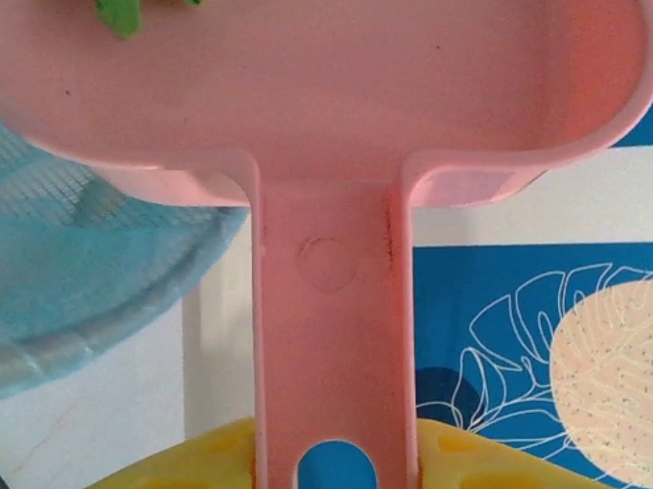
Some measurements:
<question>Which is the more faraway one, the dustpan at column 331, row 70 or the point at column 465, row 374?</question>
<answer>the point at column 465, row 374</answer>
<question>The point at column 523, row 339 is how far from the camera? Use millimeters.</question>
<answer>623 mm</answer>
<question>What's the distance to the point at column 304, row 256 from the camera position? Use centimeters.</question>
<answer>8.5 cm</answer>
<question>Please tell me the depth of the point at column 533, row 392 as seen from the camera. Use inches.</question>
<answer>24.3 in</answer>
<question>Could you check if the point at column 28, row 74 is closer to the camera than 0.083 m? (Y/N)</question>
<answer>N</answer>
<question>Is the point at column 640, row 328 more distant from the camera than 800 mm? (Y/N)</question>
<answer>N</answer>
